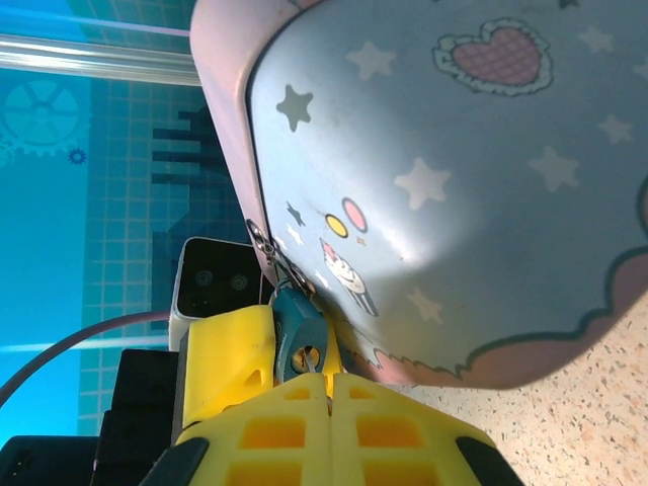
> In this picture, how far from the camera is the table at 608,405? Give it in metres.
0.171
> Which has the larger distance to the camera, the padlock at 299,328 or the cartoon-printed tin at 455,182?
padlock
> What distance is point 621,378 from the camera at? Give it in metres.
0.165
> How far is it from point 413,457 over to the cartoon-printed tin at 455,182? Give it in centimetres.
4.2
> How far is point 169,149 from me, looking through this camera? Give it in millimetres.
730
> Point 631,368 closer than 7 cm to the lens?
no
